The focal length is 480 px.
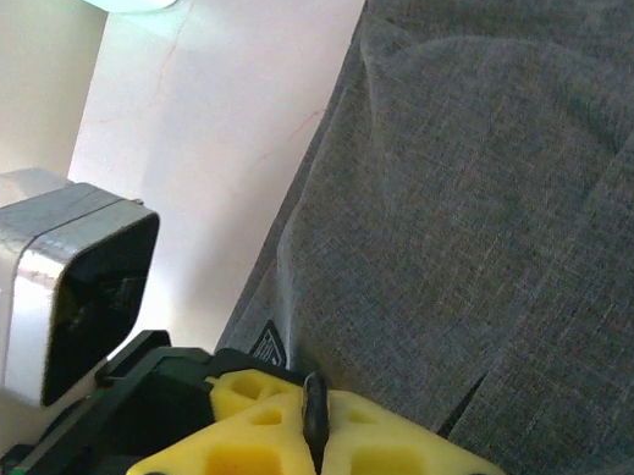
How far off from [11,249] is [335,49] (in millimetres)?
231

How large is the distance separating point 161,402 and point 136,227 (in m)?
0.07

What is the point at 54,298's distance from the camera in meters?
0.10

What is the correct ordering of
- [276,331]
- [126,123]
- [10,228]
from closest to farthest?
[10,228]
[276,331]
[126,123]

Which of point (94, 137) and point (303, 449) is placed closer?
point (303, 449)

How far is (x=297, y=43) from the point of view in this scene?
1.024ft

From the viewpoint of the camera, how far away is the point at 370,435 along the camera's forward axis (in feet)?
0.24

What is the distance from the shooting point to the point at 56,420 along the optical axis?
14.1 cm

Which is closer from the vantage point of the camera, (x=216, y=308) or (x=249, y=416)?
(x=249, y=416)

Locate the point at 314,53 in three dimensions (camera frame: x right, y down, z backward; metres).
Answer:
(-0.002, -0.114, -0.299)

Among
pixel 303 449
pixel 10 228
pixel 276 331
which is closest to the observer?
pixel 303 449

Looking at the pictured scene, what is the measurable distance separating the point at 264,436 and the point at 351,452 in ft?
0.04

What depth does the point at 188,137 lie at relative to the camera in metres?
0.39

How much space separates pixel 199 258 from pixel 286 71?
0.485 ft

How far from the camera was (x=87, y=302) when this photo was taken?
11.5 centimetres

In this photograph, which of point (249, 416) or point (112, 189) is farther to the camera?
point (112, 189)

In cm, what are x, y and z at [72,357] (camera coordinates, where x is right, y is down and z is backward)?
(-6.2, 3.1, -12.0)

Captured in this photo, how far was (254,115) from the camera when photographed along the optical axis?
0.33 metres

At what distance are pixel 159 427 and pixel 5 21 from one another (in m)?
0.58

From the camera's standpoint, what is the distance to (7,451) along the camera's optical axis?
13.1 cm

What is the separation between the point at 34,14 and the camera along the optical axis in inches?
22.03

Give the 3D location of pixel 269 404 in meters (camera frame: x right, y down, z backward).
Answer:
(-0.009, 0.030, -0.085)

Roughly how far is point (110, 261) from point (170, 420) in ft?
0.22
